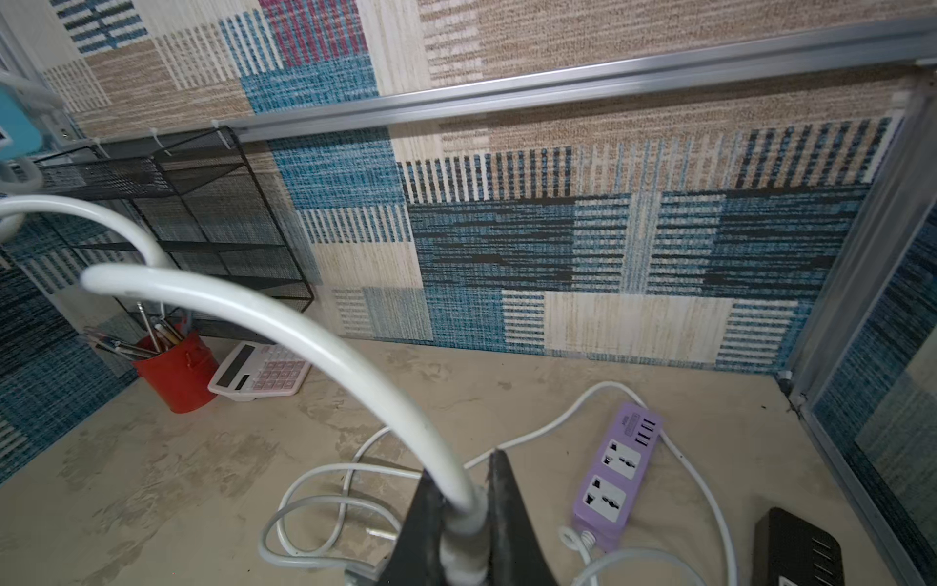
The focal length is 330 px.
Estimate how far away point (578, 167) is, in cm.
42.3
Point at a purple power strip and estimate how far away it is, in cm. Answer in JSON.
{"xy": [603, 505], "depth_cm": 33.9}
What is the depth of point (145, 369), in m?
0.522
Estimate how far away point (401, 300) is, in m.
0.622
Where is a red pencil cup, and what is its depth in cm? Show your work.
Location: (177, 373)
Opposite edges: (167, 350), (199, 407)
Apparent size = √((199 - 167)² + (407 - 350)²) = 65 px
Physical size ≈ 11.1 cm
Depth = focal length · physical size / apparent size = 330 · 11.1 / 65 = 56.4 cm
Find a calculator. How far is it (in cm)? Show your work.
Location: (261, 371)
Opposite edges: (218, 368), (304, 377)
Apparent size = √((304 - 218)² + (377 - 368)²) = 86 px
Physical size ≈ 15.3 cm
Depth = focal length · physical size / apparent size = 330 · 15.3 / 86 = 58.7 cm
